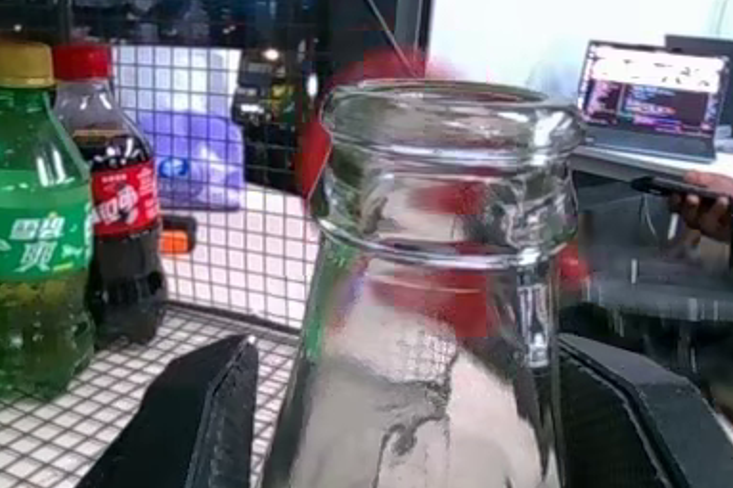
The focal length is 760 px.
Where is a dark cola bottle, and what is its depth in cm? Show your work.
Pixel: (127, 288)
Edges: (90, 45), (140, 343)
Apparent size = sqrt((140 - 90)^2 + (343 - 45)^2) = 302 px
Physical size ≈ 16.0 cm
Depth = focal length * physical size / apparent size = 760 * 16.0 / 302 = 40.3 cm
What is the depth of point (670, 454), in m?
0.071
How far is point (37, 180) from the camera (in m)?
0.329
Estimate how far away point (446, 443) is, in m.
0.085
